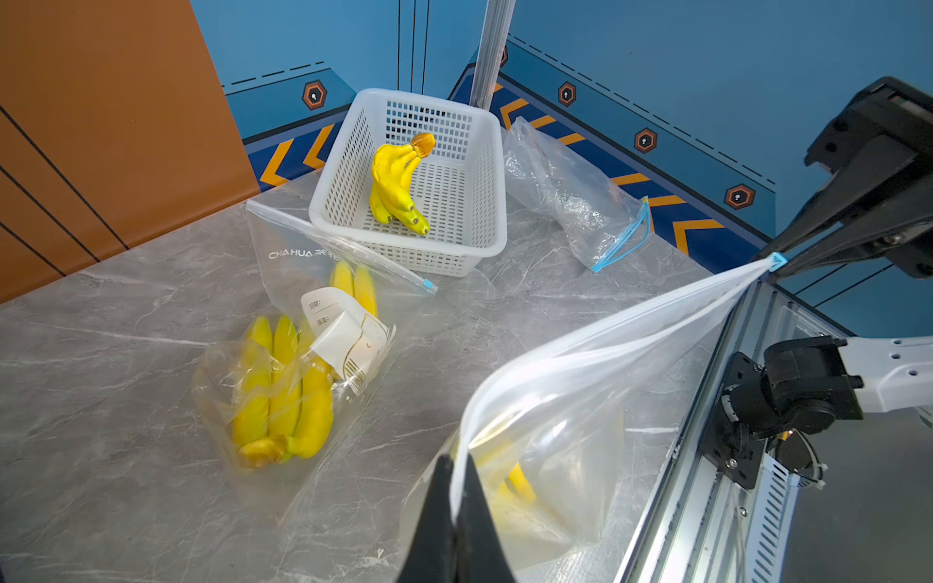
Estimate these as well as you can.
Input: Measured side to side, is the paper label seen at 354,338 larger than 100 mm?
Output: No
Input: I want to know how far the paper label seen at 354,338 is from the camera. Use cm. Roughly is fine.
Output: 32 cm
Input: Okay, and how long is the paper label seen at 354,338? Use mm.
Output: 92 mm
